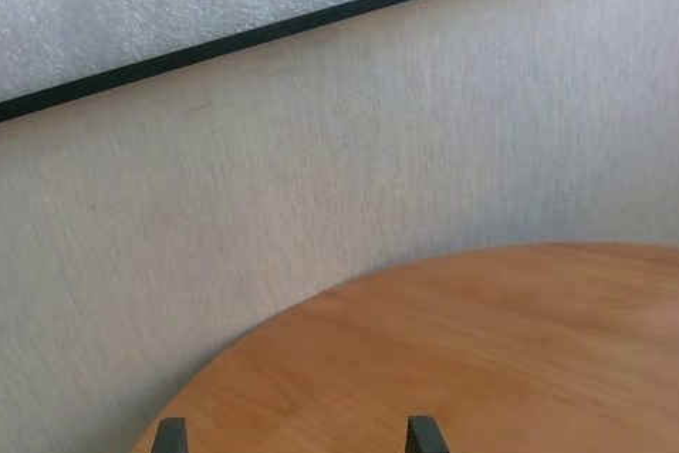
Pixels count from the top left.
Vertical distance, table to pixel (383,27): 0.220 m
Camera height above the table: 0.283 m
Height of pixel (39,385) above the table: 0.037 m
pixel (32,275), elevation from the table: 0.127 m
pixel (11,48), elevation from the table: 0.279 m
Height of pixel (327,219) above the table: 0.071 m
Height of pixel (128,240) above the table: 0.125 m
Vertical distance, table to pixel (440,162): 0.079 m
